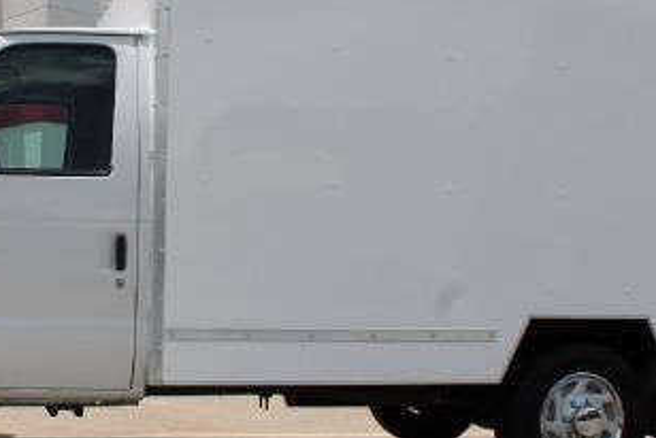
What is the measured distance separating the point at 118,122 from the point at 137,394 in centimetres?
141

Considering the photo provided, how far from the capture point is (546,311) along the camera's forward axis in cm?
665

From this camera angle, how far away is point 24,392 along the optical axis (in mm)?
5940

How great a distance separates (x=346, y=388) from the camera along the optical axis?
6.41 metres

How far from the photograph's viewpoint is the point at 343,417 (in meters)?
10.6

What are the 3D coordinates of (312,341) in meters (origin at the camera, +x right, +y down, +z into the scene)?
(-0.09, 0.64, 6.26)

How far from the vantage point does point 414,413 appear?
338 inches

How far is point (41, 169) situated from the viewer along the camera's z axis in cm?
599

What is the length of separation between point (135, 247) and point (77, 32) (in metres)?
1.21

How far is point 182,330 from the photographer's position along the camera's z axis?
6.06 m

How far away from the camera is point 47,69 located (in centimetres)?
616

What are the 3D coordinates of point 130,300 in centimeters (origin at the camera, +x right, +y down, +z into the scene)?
(-101, 42, 603)

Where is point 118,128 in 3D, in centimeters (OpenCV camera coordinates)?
(-109, -47, 611)

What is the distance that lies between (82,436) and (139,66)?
11.1ft

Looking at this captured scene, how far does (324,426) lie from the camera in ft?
32.5

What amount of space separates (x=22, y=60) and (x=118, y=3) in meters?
1.05

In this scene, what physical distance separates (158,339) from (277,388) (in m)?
0.71
